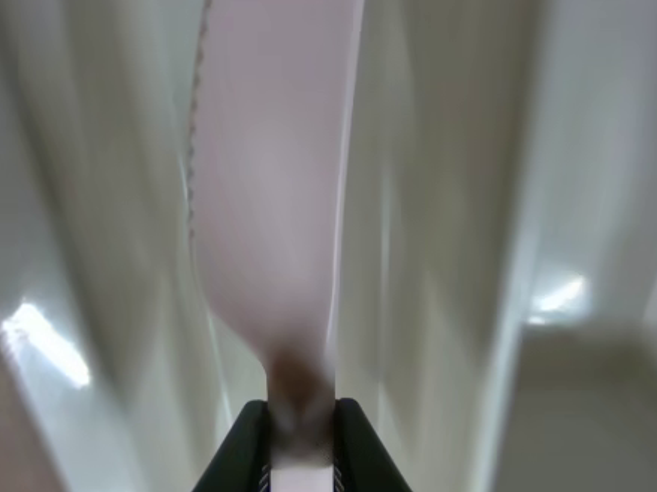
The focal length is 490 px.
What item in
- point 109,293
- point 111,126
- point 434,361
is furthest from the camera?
point 434,361

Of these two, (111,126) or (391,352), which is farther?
(391,352)

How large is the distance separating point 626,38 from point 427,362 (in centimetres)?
10.2

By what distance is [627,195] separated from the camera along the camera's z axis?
136 millimetres

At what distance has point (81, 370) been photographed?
148mm

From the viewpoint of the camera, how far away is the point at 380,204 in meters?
0.13

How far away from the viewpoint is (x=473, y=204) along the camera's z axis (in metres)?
0.13

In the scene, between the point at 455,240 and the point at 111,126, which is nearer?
the point at 111,126

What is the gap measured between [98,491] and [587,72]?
0.21m

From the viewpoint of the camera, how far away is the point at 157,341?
14.5 cm

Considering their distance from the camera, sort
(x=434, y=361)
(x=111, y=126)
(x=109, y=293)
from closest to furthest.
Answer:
1. (x=111, y=126)
2. (x=109, y=293)
3. (x=434, y=361)

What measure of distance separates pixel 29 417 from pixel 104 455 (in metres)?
0.03

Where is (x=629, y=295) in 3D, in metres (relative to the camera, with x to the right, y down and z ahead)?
(0.091, 0.015, 0.150)

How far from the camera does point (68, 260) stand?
131 mm

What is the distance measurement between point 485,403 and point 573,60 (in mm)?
109

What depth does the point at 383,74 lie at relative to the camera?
0.375ft

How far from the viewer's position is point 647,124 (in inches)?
5.00

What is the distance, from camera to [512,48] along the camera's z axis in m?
0.12

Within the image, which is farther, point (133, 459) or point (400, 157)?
point (133, 459)

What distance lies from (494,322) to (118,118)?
121 mm

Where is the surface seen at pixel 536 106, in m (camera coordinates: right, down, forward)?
(0.051, -0.034, 0.122)

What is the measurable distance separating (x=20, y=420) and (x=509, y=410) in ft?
0.54

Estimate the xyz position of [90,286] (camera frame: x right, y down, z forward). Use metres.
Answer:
(-0.068, 0.012, 0.135)
